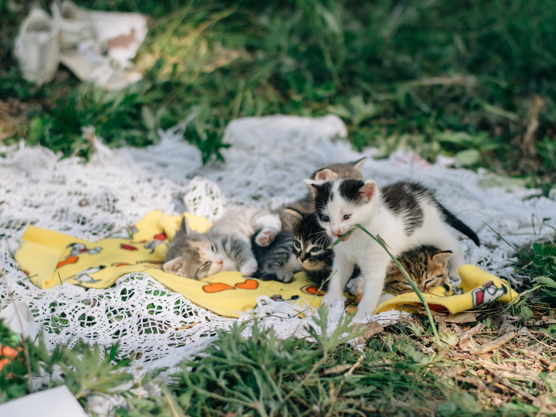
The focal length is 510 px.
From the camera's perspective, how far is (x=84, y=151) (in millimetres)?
4017

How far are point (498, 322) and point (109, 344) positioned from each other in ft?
5.84

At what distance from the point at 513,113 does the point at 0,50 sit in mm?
5436

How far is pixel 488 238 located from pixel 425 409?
1.69 meters

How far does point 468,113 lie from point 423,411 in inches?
152

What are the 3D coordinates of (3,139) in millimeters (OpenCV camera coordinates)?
(-2302, -580, 4299)

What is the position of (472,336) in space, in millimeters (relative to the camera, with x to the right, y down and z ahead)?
(872, 573, 2258)

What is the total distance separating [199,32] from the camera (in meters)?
6.09

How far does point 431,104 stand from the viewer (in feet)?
16.8

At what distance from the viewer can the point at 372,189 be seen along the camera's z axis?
2.24 metres

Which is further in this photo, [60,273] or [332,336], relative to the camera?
[60,273]

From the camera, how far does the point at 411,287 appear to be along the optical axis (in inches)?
101

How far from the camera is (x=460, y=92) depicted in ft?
16.9

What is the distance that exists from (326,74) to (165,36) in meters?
1.92

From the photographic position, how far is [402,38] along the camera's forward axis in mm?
5749

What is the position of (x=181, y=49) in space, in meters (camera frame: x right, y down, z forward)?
(-1.12, -1.84, 5.89)

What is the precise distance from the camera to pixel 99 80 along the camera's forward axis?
5.17 meters

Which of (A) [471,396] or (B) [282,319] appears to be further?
(B) [282,319]

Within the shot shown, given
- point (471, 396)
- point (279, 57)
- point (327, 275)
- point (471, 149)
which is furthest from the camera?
point (279, 57)

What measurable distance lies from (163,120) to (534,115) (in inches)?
131

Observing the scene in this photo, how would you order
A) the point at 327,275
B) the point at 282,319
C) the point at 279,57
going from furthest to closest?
the point at 279,57 > the point at 327,275 > the point at 282,319

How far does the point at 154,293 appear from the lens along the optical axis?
248 centimetres

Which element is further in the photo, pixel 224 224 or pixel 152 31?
pixel 152 31
